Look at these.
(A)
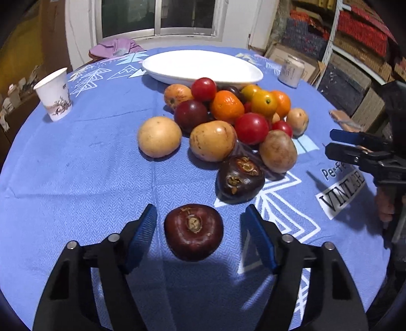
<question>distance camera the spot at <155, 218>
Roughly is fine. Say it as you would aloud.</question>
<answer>Eleven centimetres.</answer>
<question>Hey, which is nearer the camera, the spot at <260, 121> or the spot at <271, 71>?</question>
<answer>The spot at <260, 121>.</answer>
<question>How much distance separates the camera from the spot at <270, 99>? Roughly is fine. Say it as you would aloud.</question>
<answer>Sixteen centimetres.</answer>
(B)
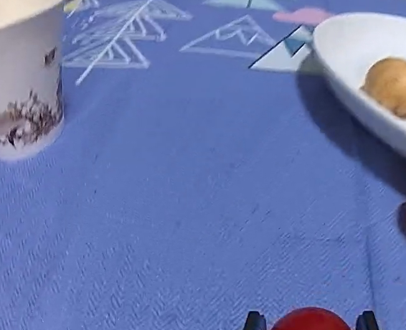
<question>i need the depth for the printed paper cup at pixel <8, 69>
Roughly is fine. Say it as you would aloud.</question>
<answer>Seventeen centimetres.</answer>
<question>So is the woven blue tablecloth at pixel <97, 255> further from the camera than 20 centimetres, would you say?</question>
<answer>No.</answer>
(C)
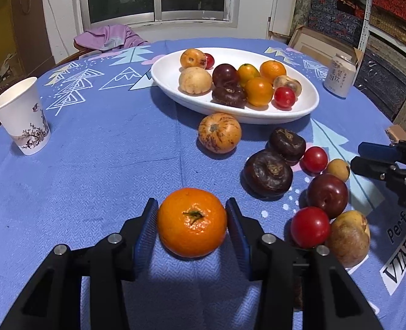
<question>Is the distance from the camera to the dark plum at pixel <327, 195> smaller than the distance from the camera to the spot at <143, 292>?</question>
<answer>No.</answer>
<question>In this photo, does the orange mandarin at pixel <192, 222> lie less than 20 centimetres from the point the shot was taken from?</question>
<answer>Yes.</answer>
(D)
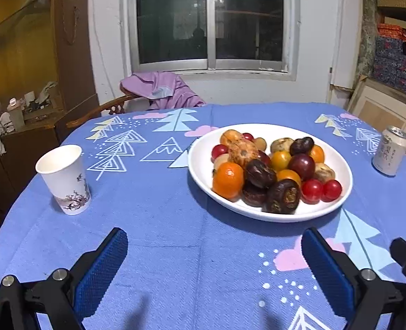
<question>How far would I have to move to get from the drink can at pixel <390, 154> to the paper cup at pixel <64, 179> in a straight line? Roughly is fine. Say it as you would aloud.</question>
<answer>Fifty-four centimetres.</answer>
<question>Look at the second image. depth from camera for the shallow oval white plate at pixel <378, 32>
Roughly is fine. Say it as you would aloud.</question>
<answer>Thirty-one centimetres.</answer>
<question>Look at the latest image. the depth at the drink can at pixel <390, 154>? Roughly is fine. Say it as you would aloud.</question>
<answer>Twenty-nine centimetres.</answer>
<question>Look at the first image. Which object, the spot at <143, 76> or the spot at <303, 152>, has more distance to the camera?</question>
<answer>The spot at <143, 76>.</answer>
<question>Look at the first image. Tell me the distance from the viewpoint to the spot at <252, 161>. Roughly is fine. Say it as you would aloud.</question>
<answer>Fourteen centimetres.</answer>
